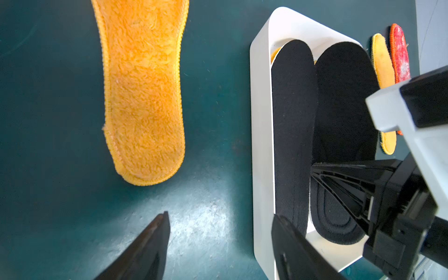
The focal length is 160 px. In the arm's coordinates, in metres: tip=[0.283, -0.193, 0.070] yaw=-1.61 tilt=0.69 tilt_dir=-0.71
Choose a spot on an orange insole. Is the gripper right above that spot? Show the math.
Orange insole: pixel (143, 96)
Spot straight below the gripper: (193, 196)
Error right in the picture ≈ -0.045 m
Error up in the picture ≈ 0.082 m
Picture right, in the arm's axes = (cos(yaw), sin(yaw)) = (cos(-1.61), sin(-1.61)) = (-0.039, -0.999)
Picture up, in the arm's axes = (-sin(yaw), cos(yaw)) = (0.999, -0.039)
Move = error right × picture right + error up × picture up = -0.045 × (-0.039, -0.999) + 0.082 × (0.999, -0.039) = (0.084, 0.042) m
Target = tip + move = (0.283, -0.193) + (0.084, 0.042) = (0.367, -0.151) m
Length of the move = √(0.084² + 0.042²) = 0.094 m
Lined up (within 0.02 m)? 0.094 ≥ 0.02, so no
